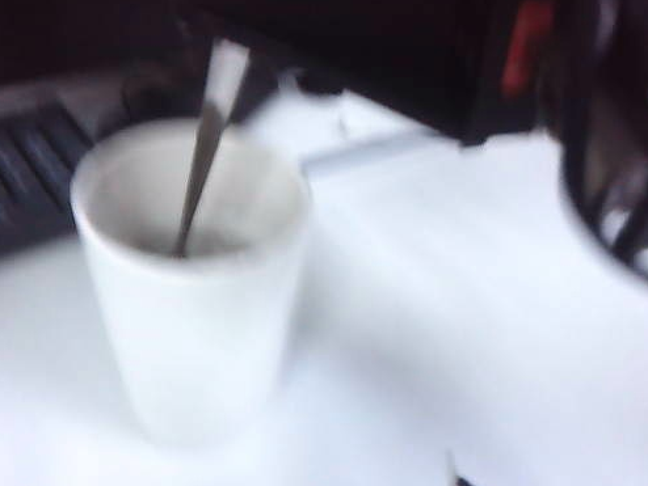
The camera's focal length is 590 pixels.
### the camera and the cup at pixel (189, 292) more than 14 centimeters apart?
yes

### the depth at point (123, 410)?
roughly 27.5 centimeters

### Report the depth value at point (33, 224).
roughly 32.5 centimeters

